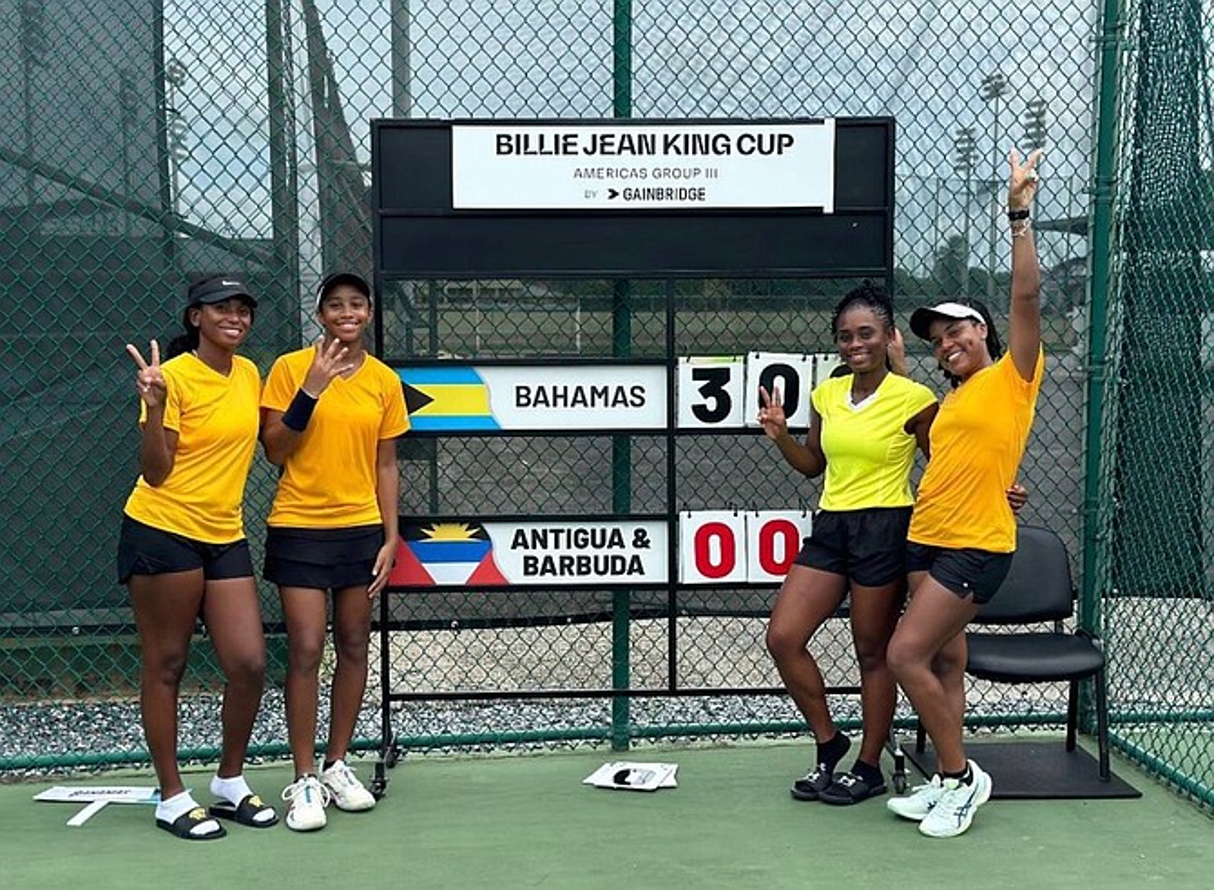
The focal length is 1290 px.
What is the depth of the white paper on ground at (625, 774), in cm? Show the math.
Opposite edges: (585, 777), (677, 781)
Actual size ≈ 32.1 cm
Size in the image = √((677 − 585)² + (781 − 777)²) = 92 px
Distance from the camera = focal length × actual size ÷ size in the image = 1290 × 32.1 ÷ 92 = 450.1 cm
